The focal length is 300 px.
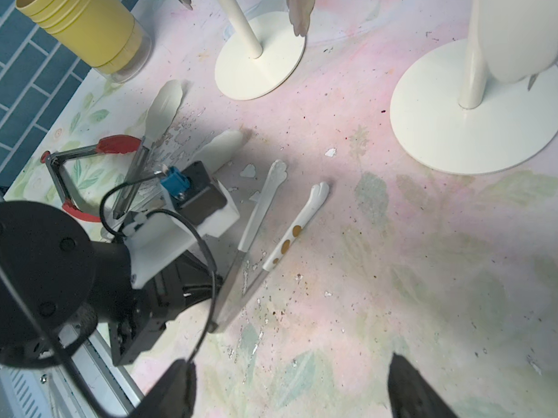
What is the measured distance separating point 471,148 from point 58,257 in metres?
0.316

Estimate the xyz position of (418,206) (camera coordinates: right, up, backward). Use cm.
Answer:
(12.7, 0.2, -27.7)

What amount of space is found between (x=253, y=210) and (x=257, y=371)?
0.495 ft

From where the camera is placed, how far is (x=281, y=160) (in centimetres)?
35.4

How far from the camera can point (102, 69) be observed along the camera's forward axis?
0.522m

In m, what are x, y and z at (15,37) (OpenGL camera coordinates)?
(-0.489, 0.298, -0.557)

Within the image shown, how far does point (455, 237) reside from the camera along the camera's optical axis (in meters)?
0.258

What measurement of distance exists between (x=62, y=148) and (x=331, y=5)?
20.63 inches

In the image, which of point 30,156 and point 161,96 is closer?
point 161,96

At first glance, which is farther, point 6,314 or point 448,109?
point 448,109

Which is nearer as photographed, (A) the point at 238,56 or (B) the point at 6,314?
(B) the point at 6,314

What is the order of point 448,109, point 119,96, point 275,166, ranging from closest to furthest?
point 448,109 < point 275,166 < point 119,96

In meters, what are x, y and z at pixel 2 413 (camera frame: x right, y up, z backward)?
(-0.356, -0.244, -0.405)

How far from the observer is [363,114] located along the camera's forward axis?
1.083 ft

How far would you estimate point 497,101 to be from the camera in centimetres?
27.3

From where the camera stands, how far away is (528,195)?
0.246 m

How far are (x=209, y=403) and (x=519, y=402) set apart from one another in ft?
0.823

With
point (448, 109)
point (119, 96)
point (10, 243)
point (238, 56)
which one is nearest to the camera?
point (10, 243)

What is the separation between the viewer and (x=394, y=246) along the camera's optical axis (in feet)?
0.903

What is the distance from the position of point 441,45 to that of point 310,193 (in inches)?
8.04

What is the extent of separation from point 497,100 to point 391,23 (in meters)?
0.154

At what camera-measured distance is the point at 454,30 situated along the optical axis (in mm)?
319

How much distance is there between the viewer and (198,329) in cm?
32.8
